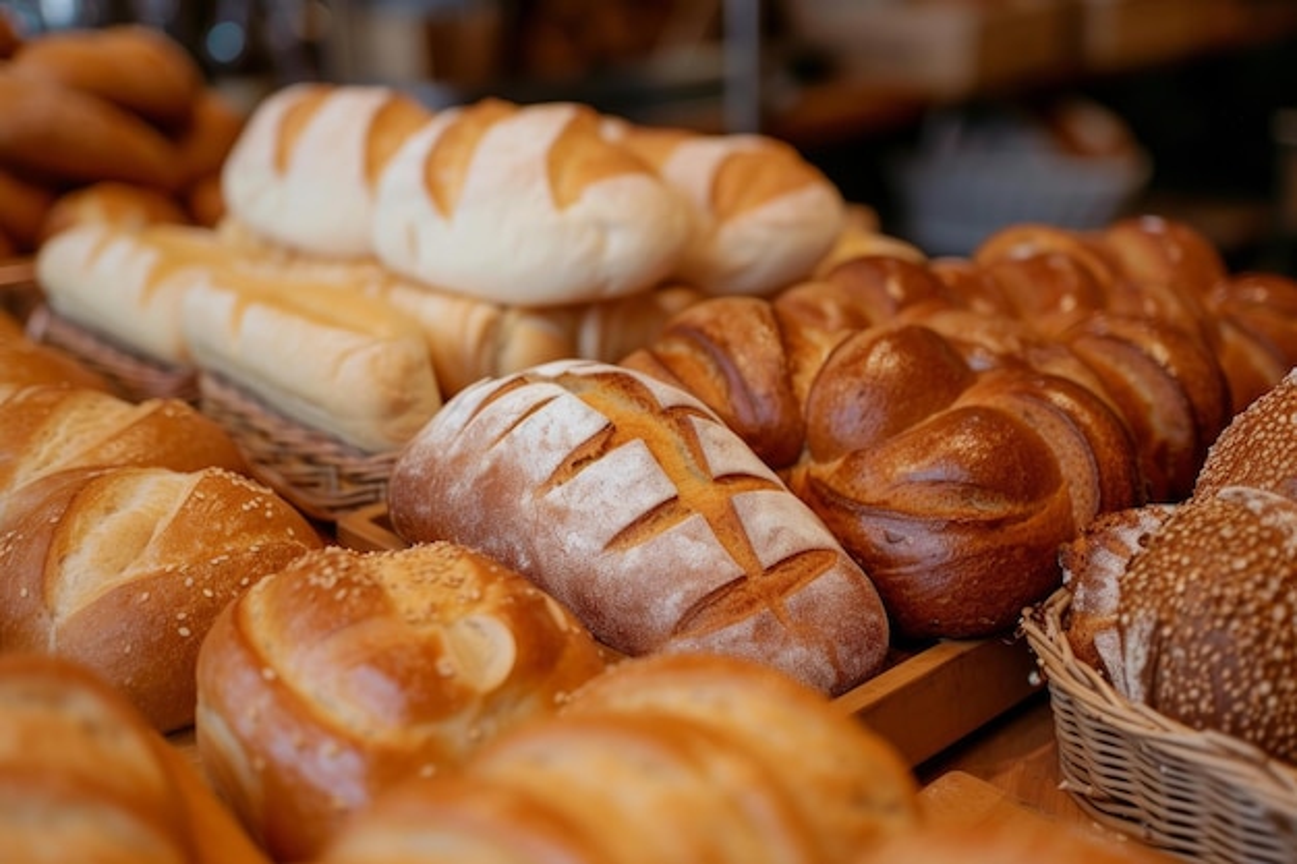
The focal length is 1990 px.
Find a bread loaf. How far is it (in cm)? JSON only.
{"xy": [641, 519], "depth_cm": 89.5}
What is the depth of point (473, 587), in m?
0.813
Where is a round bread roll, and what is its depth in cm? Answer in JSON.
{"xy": [527, 208], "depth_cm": 114.1}
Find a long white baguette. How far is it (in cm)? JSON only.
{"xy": [315, 353], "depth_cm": 113.0}
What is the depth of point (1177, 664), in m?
0.802
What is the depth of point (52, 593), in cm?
87.5
